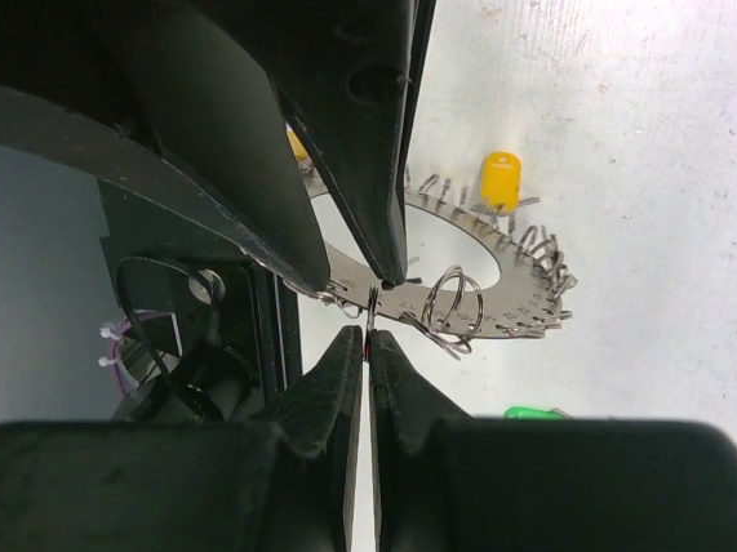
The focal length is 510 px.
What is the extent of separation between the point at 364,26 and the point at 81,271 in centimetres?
44.2

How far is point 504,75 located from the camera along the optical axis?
0.30 meters

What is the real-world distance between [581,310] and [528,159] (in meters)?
0.11

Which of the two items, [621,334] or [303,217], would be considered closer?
[303,217]

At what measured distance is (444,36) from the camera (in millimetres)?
294

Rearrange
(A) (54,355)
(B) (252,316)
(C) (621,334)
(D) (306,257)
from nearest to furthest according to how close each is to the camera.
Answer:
(D) (306,257) → (C) (621,334) → (B) (252,316) → (A) (54,355)

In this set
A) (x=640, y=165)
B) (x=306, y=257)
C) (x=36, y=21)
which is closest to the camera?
(x=36, y=21)

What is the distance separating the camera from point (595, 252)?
1.087 ft

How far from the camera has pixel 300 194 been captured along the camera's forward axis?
135mm

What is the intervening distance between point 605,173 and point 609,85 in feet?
0.17

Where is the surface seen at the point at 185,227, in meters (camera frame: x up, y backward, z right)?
(0.036, -0.384, -0.138)

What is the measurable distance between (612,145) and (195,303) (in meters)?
0.32

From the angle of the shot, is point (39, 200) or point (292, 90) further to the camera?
point (39, 200)

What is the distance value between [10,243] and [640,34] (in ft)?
1.60

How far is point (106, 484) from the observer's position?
3.1cm

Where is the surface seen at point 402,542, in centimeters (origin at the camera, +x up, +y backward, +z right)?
(-3.3, -6.2, 0.4)

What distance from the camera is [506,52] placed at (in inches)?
11.45

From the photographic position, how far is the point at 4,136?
2.73 inches

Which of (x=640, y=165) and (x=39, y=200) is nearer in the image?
(x=640, y=165)

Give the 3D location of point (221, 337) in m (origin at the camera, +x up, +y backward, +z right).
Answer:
(-0.049, -0.410, -0.118)

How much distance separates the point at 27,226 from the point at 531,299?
16.35 inches

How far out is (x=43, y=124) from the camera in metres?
0.07

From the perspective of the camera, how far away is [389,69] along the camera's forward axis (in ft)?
0.21
